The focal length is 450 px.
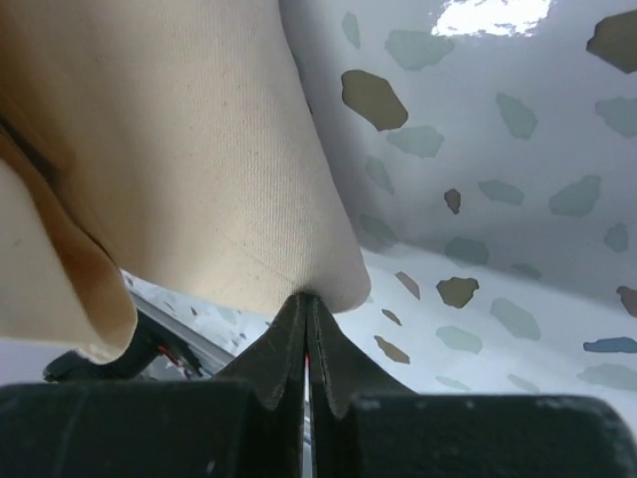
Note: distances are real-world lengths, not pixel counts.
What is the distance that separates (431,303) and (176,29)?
0.407 feet

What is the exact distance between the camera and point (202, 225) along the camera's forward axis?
17.5cm

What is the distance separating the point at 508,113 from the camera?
0.10 metres

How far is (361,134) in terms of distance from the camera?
0.13m

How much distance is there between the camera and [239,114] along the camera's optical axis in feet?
0.45

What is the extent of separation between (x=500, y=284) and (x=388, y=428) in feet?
0.38

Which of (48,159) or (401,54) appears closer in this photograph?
(401,54)

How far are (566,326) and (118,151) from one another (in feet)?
0.57

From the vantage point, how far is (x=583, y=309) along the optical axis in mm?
122

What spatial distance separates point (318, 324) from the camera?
112 mm

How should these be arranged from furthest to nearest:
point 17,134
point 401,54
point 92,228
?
1. point 92,228
2. point 17,134
3. point 401,54

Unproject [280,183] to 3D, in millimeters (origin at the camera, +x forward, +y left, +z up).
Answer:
(141, 12, 17)

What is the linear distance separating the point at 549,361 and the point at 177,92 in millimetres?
149

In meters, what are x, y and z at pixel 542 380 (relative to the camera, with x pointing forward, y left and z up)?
(0.154, -0.077, -0.049)

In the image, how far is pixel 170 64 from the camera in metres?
0.14

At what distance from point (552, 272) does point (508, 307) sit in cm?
2.3

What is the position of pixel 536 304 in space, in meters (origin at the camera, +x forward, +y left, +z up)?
(0.133, -0.064, -0.019)

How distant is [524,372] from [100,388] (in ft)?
0.51

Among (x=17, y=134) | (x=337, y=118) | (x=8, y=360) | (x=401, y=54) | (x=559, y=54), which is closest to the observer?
(x=559, y=54)

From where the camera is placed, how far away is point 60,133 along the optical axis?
19.0cm

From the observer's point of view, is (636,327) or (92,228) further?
(92,228)

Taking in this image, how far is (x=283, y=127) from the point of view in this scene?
0.443 ft
